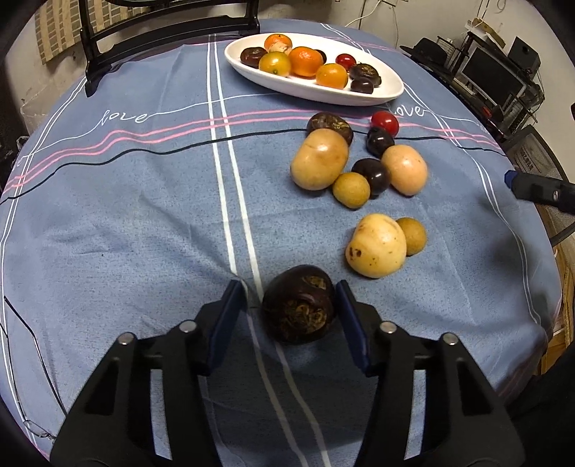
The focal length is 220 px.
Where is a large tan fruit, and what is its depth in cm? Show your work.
Pixel: (319, 158)
Endpoints: (299, 147), (341, 174)
Size in pixels = √((341 - 299)² + (174 - 147)²) = 50 px
Physical size ≈ 3.3 cm
Distance from the camera = focal length × physical size / size in pixels = 220 × 3.3 / 50 = 14.5 cm
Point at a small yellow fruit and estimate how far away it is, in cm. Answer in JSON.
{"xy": [350, 190], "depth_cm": 14.7}
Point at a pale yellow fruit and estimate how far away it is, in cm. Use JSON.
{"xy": [376, 246], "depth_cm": 11.7}
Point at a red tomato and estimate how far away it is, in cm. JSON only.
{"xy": [385, 123], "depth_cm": 19.1}
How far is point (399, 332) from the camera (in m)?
0.070
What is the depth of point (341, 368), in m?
0.104
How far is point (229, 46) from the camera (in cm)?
22.4
